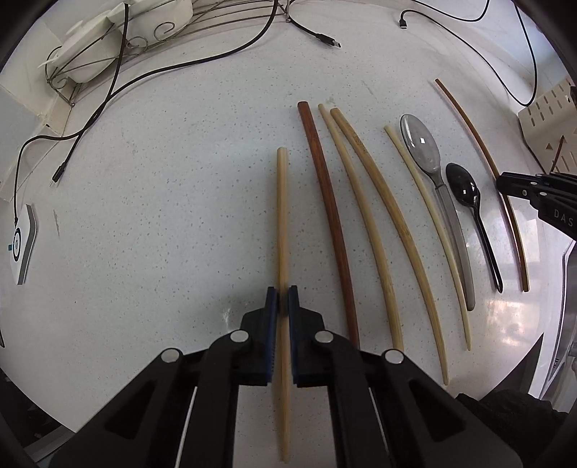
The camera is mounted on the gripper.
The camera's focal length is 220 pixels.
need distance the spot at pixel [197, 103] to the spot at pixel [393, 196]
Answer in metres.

The 3D distance between the spot at pixel [197, 103] and the spot at pixel [393, 196] comes to 0.17 metres.

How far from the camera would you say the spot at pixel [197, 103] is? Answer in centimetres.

The range from the camera to the spot at pixel [197, 103] is 14 centimetres.

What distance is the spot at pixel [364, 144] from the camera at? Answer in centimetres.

The spot at pixel [364, 144] has a depth from the camera of 14 centimetres.

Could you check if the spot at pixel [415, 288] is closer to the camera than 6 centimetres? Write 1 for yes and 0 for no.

0

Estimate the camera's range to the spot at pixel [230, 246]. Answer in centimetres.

Seen from the camera, the spot at pixel [230, 246] lies at a depth of 13 centimetres.

